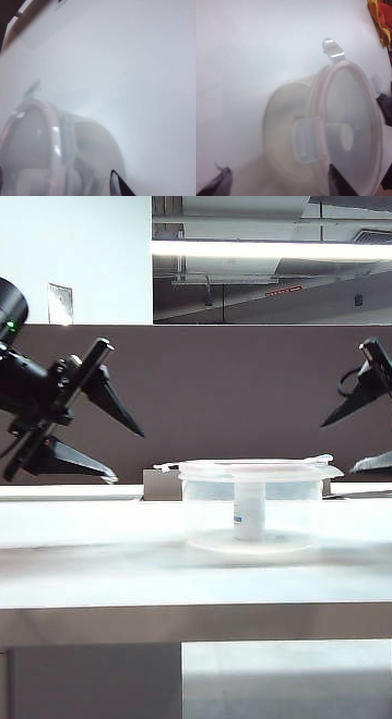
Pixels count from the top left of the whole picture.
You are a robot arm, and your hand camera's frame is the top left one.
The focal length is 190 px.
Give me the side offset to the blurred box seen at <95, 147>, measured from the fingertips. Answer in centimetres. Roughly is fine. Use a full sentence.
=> I need to move sideways to line up with the blurred box seen at <95, 147>, and the move is 3 cm right.
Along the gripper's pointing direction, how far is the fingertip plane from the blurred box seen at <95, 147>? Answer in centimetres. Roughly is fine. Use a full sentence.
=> Along the gripper's pointing direction, the blurred box seen at <95, 147> lies ahead of the fingertips by 10 cm.
